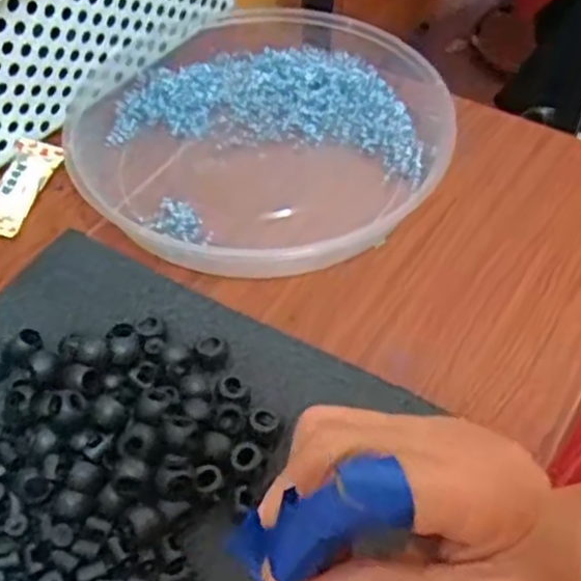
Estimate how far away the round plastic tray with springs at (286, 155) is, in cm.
47.6
